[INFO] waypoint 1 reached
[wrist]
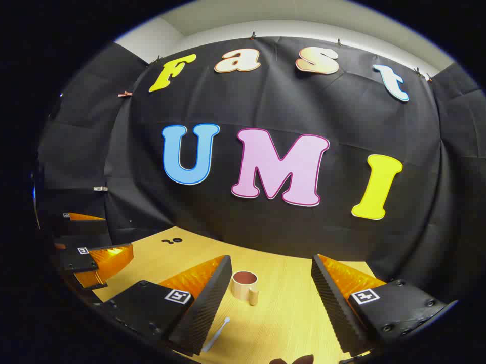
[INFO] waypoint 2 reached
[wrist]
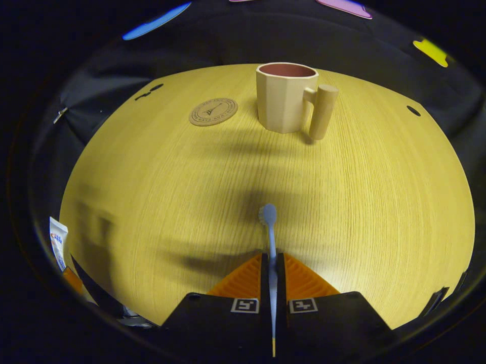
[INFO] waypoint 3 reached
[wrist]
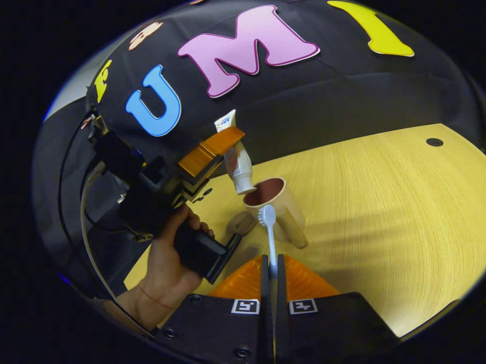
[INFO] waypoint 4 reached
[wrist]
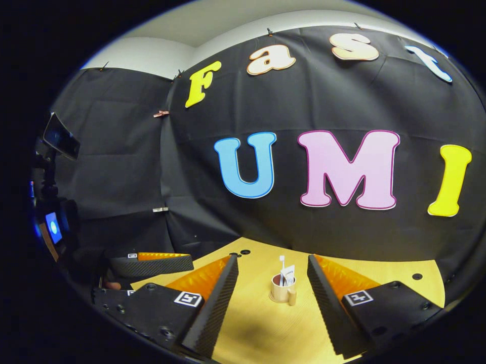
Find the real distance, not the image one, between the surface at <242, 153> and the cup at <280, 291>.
63.8 cm.

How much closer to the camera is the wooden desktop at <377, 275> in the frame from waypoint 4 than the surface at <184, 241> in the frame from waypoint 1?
42.3 cm.

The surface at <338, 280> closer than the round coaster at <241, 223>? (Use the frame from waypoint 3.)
Yes.

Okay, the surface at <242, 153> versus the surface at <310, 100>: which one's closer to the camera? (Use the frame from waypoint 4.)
The surface at <310, 100>.

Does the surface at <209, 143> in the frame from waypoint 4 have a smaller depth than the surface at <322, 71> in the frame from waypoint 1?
No.

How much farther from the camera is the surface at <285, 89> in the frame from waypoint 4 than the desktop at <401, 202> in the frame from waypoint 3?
38.5 cm.

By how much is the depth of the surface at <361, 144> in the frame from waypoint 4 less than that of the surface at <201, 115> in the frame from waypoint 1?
28.2 cm.

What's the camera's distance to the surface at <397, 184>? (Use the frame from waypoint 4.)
34.8 cm.

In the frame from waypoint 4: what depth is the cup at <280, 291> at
39.8 cm.

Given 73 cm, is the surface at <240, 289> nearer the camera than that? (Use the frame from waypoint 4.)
Yes.

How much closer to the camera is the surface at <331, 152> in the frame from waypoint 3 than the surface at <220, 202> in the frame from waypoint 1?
30.4 cm.

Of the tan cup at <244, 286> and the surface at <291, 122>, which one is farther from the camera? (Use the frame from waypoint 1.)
The surface at <291, 122>.

